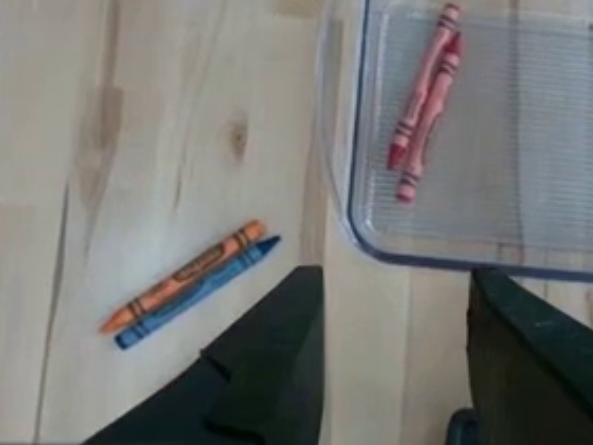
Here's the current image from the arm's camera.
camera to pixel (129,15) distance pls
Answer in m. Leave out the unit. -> 0.357
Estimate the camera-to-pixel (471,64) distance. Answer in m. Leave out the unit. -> 0.352
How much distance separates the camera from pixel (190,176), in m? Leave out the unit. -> 0.350
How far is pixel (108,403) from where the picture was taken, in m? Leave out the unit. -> 0.341
